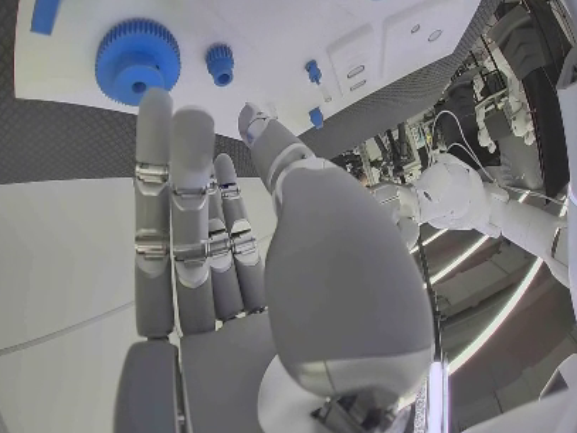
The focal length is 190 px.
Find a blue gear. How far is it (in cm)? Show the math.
Pixel: (220, 57)
Endpoints: (219, 44), (219, 85)
Size in the image = 85 - 44 = 41 px
Physical size ~ 2.7 cm
Depth = focal length * physical size / size in the image = 190 * 2.7 / 41 = 12.5 cm
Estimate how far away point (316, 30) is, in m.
0.144
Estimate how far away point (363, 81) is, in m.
0.237
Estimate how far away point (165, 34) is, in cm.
9.2
